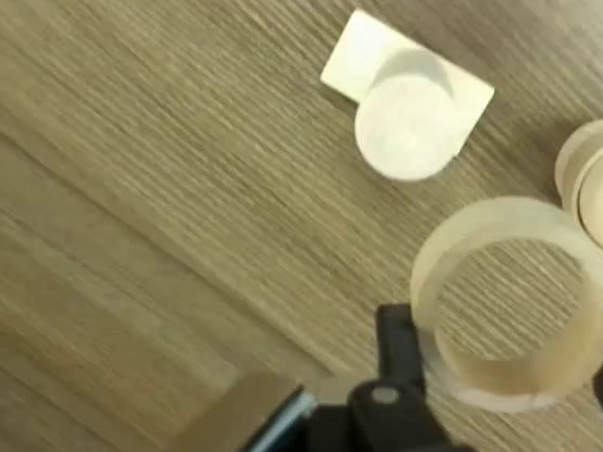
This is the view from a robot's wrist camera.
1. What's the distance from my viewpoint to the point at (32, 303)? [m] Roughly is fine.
0.39 metres.
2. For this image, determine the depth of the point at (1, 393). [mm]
411 millimetres.
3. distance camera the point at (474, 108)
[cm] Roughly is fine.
30 centimetres.
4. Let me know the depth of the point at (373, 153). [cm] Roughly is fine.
24 centimetres.
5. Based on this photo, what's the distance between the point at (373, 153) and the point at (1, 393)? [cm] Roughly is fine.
26 centimetres.
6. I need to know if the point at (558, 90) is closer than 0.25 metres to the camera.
No.
